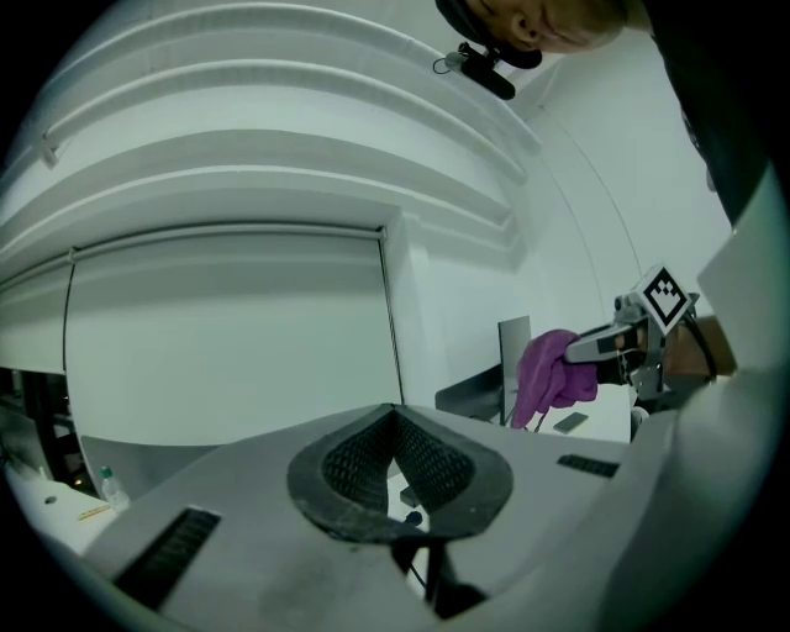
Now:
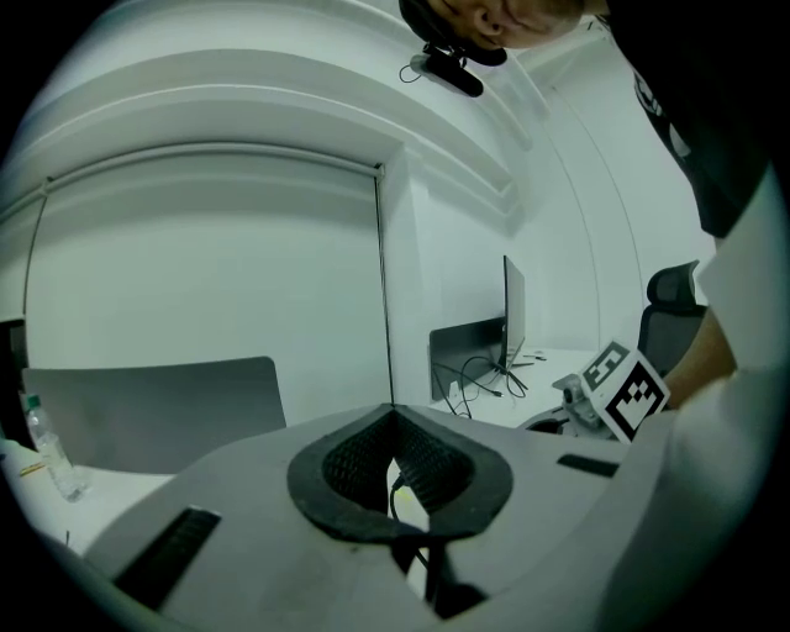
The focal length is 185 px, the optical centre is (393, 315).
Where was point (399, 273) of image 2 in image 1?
[406, 332]
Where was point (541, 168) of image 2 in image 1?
[537, 198]
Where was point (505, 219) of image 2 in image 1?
[507, 253]
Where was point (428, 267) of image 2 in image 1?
[431, 328]
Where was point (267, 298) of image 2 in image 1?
[294, 364]
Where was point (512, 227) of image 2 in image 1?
[515, 261]
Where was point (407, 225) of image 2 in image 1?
[410, 290]
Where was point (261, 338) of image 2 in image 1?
[291, 398]
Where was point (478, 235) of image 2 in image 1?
[479, 280]
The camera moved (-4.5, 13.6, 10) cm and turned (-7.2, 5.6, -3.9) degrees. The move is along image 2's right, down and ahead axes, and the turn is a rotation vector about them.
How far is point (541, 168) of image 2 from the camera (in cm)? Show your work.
Same point in image 1: (537, 198)
Lens distortion: too large to triangulate
Estimated depth ≈ 86.3 cm
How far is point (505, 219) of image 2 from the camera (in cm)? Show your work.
Same point in image 1: (507, 253)
Lens distortion: too large to triangulate
Estimated depth ≈ 111.9 cm
